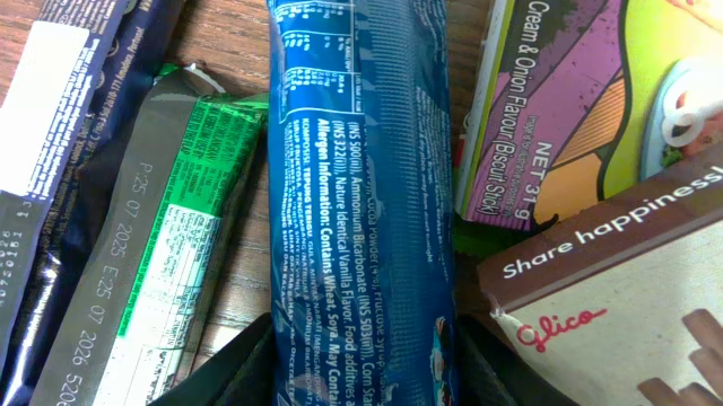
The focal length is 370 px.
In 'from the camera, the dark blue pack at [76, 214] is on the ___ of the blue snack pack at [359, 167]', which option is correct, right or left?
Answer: Left
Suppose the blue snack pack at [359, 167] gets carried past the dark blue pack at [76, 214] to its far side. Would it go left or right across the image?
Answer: Left
